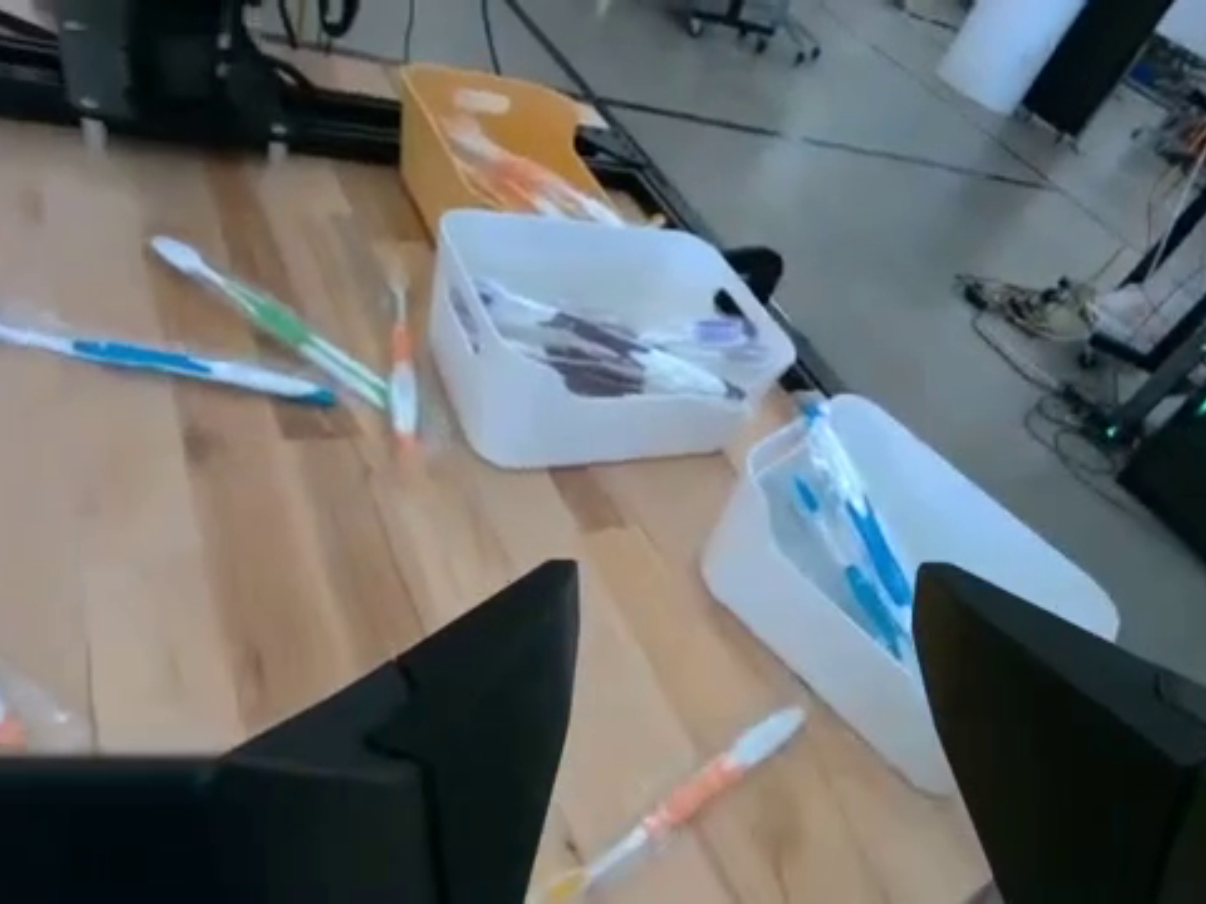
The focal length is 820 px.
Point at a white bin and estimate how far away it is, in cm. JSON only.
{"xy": [646, 274], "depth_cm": 55.5}
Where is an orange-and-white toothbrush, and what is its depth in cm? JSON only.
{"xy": [775, 731], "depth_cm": 39.2}
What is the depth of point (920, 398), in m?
2.591
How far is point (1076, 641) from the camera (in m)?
0.080
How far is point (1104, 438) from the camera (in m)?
2.897
